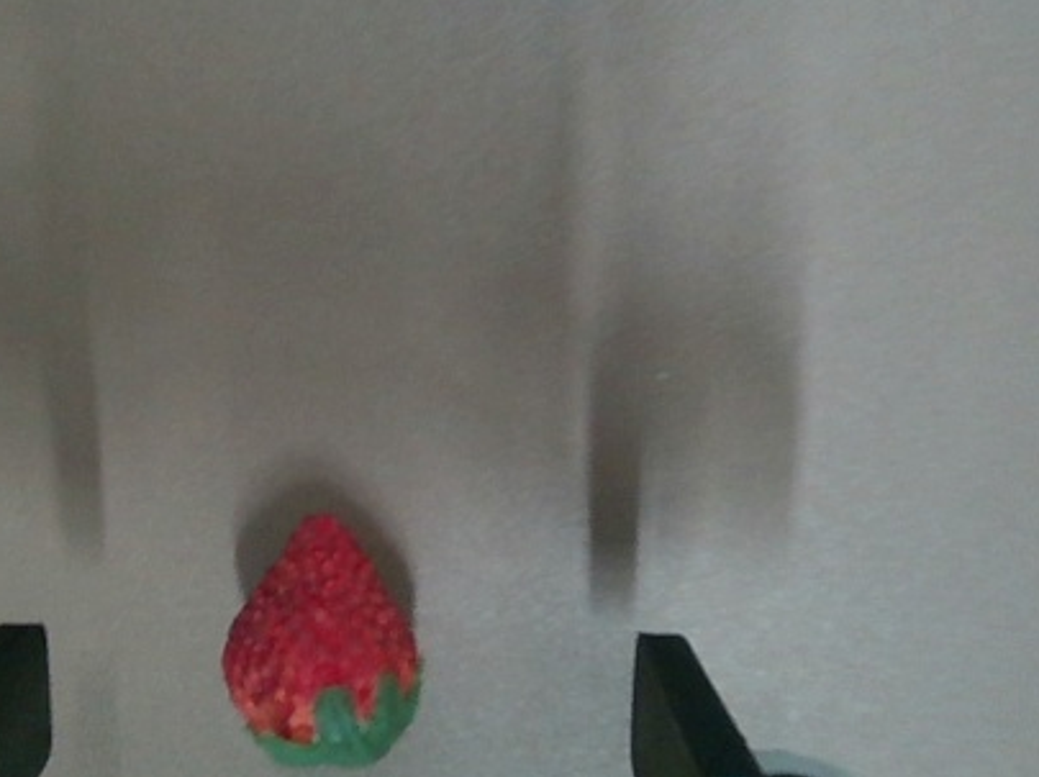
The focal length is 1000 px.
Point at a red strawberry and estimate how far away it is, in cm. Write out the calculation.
Position in the image: (319, 644)
Endpoints: (265, 572), (380, 755)
Apparent span = √((380 - 265)² + (755 - 572)²) = 216 px
Physical span ≈ 3.3 cm
Depth = focal length · physical span / apparent span = 1000 · 3.3 / 216 = 15.3 cm
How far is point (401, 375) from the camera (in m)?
0.164
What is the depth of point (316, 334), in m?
0.165
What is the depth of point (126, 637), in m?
0.176
